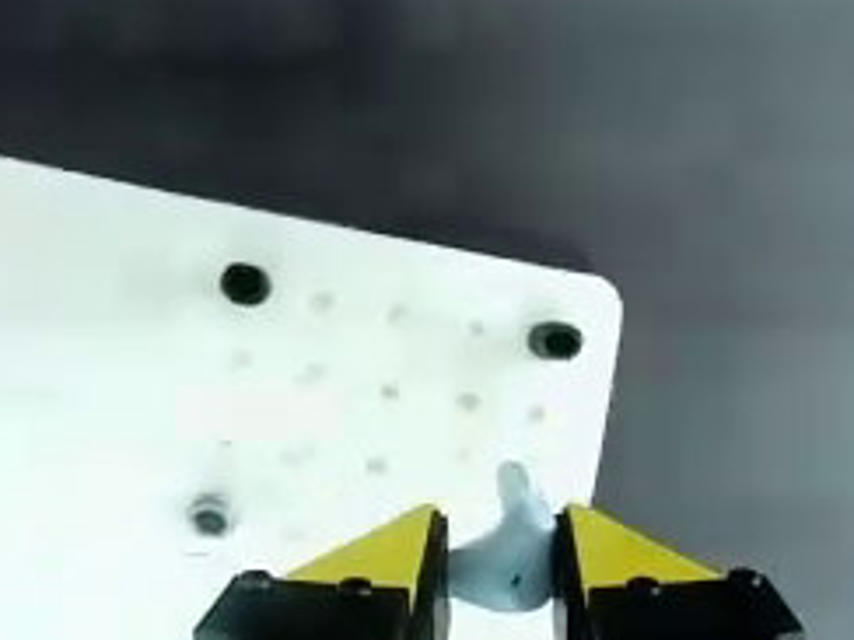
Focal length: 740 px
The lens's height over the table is 20 cm.
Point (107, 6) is 0 cm above the table.
